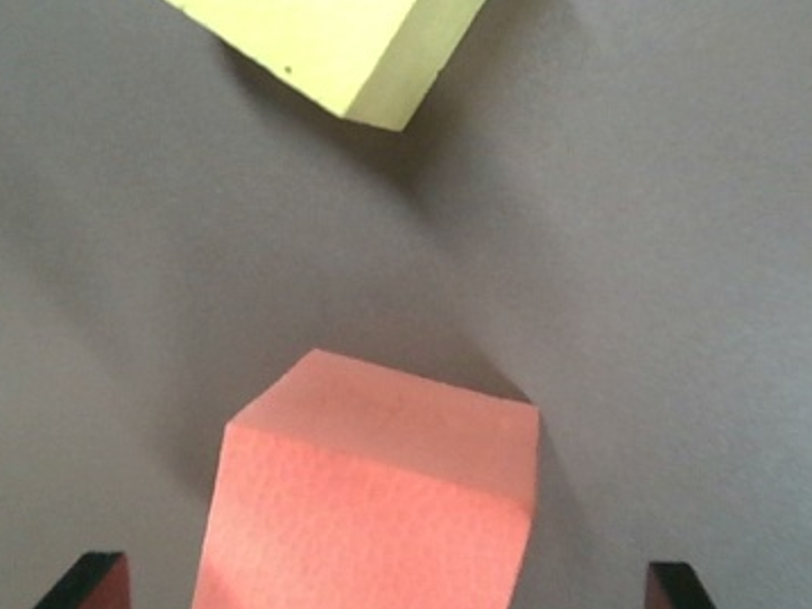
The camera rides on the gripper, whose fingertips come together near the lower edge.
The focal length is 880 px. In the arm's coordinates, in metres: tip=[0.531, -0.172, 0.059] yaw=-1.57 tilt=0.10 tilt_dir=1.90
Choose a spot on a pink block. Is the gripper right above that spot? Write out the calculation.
Pink block: pixel (369, 526)
Where the gripper would land: (391, 596)
Gap right in the image ~ -0.004 m
Gap up in the image ~ 0.014 m
Image right, in the arm's axes = (cos(yaw), sin(yaw)) = (cos(-1.57), sin(-1.57)) = (0.001, -1.000)
Image up, in the arm's axes = (-sin(yaw), cos(yaw)) = (1.000, 0.001)
Move = gap right * image right + gap up * image up = -0.004 * (0.001, -1.000) + 0.014 * (1.000, 0.001) = (0.014, 0.004) m
Target = tip + move = (0.531, -0.172) + (0.014, 0.004) = (0.545, -0.168) m
Distance to move = sqrt(0.014**2 + 0.004**2) = 0.015 m
Lined up (within 0.02 m)? 0.015 < 0.02, so yes
